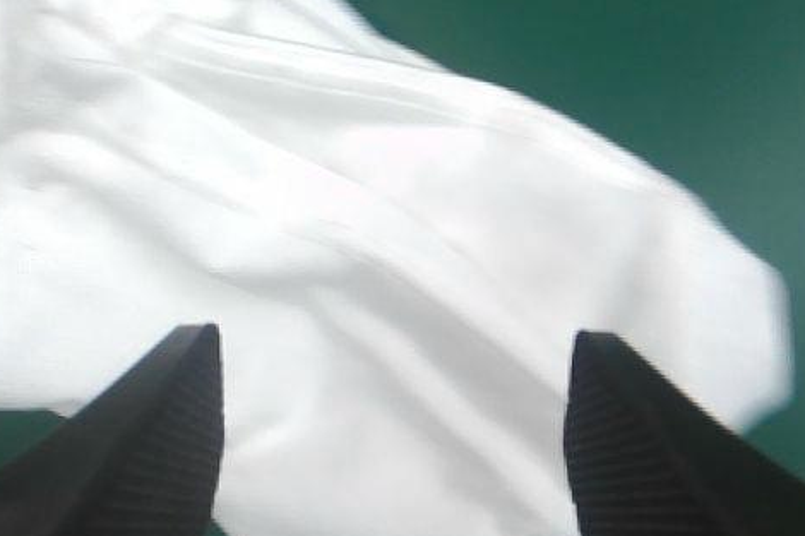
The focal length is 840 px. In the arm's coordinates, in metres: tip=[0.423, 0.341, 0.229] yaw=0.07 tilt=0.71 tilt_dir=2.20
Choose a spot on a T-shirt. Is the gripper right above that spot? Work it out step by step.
T-shirt: pixel (353, 223)
Going straight down, the gripper lands at: (581, 375)
Offset right in the image ~ -0.064 m
Offset up in the image ~ 0.045 m
Image right, in the arm's axes = (cos(yaw), sin(yaw)) = (cos(0.07), sin(0.07)) = (0.998, 0.070)
Image up, in the arm's axes = (-sin(yaw), cos(yaw)) = (-0.070, 0.998)
Move = offset right * image right + offset up * image up = -0.064 * (0.998, 0.070) + 0.045 * (-0.070, 0.998) = (-0.067, 0.040) m
Goal = tip + move = (0.423, 0.341) + (-0.067, 0.040) = (0.356, 0.381) m
Distance to move = sqrt((-0.067)**2 + 0.040**2) = 0.078 m
Lined up (within 0.02 m)? 0.078 >= 0.02, so no
